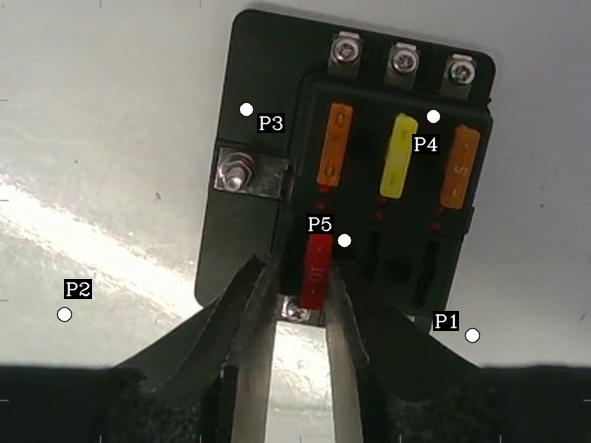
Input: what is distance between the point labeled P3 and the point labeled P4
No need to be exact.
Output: About 5 cm apart.
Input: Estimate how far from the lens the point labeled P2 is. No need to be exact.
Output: Around 19 cm.
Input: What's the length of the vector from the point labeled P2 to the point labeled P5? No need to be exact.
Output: Roughly 10 cm in a straight line.
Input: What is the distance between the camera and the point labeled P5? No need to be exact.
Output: It's 15 cm away.
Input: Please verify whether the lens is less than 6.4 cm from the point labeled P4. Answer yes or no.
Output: no
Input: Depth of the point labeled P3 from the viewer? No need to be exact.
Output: Maybe 16 cm.
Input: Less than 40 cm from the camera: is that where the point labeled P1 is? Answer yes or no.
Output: yes
